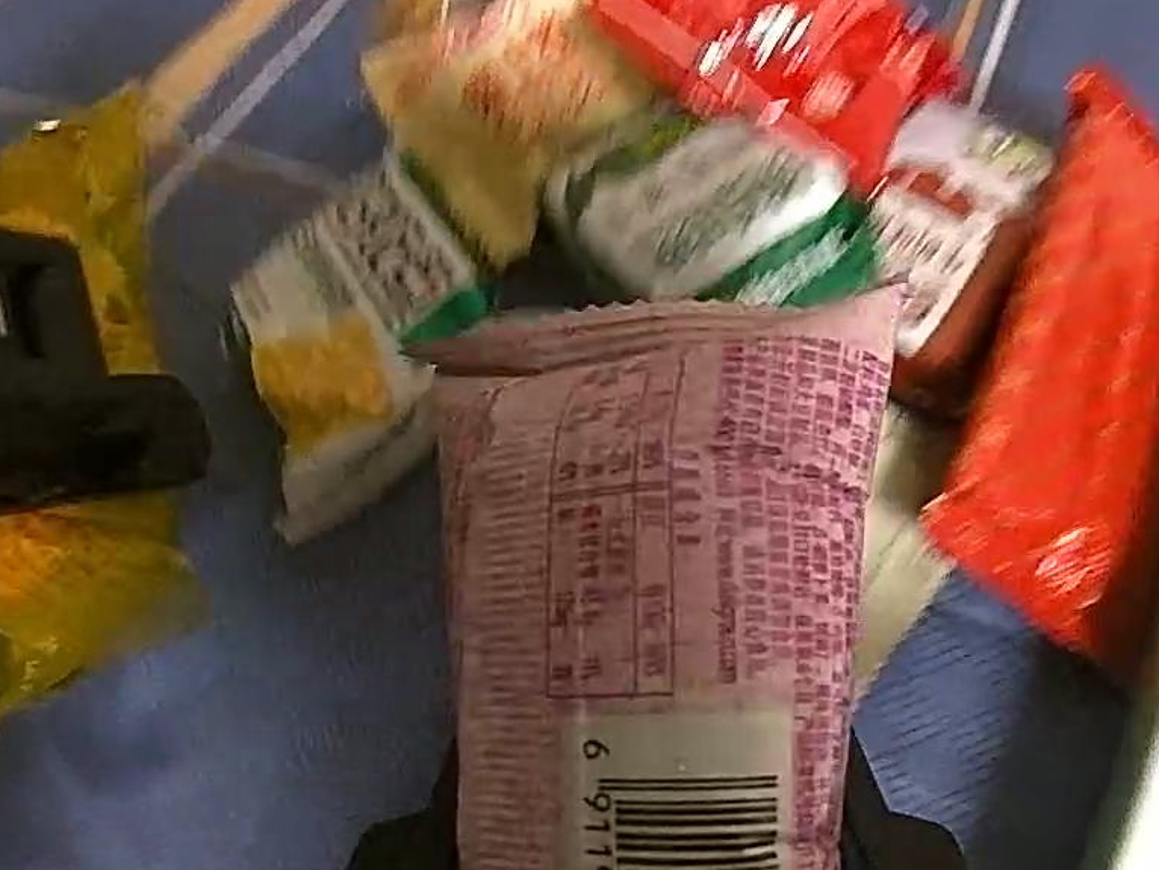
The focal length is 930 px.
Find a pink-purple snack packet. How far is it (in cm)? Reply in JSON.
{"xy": [664, 602], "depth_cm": 8.5}
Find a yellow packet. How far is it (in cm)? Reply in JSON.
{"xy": [52, 584], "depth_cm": 11.5}
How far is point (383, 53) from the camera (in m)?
0.202
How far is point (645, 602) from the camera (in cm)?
8.6
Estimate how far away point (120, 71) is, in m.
0.260
